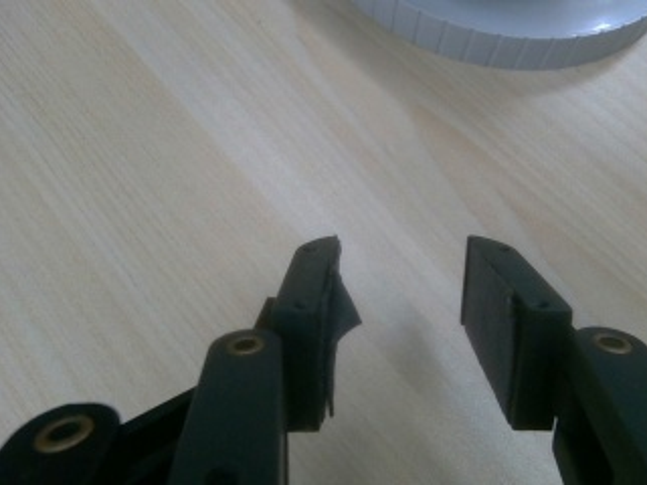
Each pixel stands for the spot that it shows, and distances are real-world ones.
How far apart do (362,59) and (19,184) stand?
0.130 meters

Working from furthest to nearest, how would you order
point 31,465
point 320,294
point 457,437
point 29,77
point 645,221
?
1. point 29,77
2. point 645,221
3. point 457,437
4. point 320,294
5. point 31,465

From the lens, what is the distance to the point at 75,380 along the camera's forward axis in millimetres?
134

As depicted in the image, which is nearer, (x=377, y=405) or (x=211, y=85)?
(x=377, y=405)

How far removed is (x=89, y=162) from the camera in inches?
6.26

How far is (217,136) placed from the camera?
0.531ft

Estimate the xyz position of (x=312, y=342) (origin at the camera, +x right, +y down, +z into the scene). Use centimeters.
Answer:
(-0.2, 1.7, 7.4)

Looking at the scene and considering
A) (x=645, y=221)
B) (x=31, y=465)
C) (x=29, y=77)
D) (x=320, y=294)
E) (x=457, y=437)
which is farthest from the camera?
(x=29, y=77)

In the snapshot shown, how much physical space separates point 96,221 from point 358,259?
8.8 cm

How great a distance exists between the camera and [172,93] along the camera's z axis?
16.8cm

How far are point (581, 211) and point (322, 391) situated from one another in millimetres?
124

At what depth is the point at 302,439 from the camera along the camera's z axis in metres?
0.127

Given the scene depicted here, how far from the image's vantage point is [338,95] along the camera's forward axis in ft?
0.550

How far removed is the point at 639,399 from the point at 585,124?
142 mm

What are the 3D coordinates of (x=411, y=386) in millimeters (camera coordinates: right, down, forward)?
(27, 44, 131)

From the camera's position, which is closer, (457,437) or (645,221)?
(457,437)

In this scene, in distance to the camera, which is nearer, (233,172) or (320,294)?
(320,294)

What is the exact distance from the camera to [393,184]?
15.5cm

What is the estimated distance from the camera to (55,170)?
15.8cm

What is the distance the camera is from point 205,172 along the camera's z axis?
15.7 cm

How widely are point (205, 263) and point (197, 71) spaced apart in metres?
0.077

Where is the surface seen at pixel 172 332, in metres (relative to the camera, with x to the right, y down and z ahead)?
(-0.046, 0.027, 0.138)

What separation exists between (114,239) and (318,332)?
101mm
